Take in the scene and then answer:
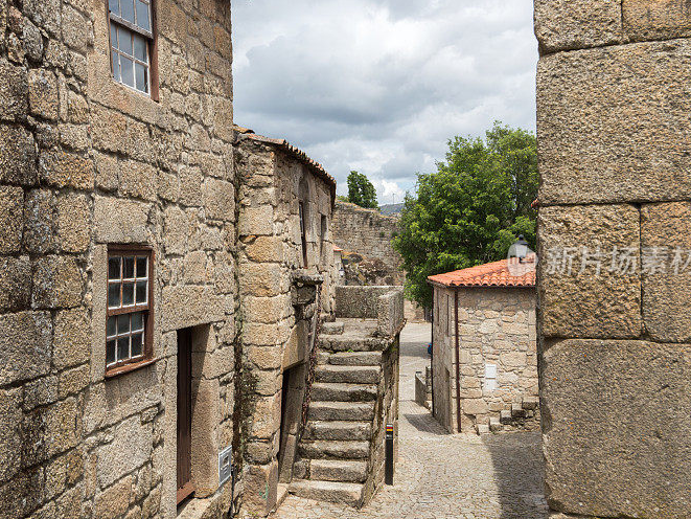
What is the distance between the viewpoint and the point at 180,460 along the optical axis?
20.4 feet

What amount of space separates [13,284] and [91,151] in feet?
4.03

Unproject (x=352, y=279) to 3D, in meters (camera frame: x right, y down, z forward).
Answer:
(0.23, 0.67, 21.09)

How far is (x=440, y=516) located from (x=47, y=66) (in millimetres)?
6903

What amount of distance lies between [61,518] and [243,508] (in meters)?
3.86

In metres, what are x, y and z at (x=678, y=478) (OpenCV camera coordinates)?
(1.12, 0.74, 2.21)

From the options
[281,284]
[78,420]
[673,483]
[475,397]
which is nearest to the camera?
[673,483]

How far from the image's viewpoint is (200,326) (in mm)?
6305

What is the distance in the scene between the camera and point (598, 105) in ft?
7.50

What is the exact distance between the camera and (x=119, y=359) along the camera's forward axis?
461 cm

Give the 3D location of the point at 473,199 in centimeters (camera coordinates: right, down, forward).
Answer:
(487, -230, 2488)

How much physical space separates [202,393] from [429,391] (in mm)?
14045

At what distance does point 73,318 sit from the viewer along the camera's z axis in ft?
12.5

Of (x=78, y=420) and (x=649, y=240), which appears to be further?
(x=78, y=420)

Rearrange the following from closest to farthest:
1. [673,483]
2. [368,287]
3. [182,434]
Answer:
[673,483], [182,434], [368,287]

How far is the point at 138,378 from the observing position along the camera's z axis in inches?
189

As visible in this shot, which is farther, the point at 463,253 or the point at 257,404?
the point at 463,253

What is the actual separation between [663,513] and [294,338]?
246 inches

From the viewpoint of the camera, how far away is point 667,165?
2.23 metres

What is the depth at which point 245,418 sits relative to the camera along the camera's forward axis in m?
7.28

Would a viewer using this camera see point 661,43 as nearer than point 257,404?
Yes

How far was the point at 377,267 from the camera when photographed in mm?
32179

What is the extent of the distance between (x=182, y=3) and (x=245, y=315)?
334 cm
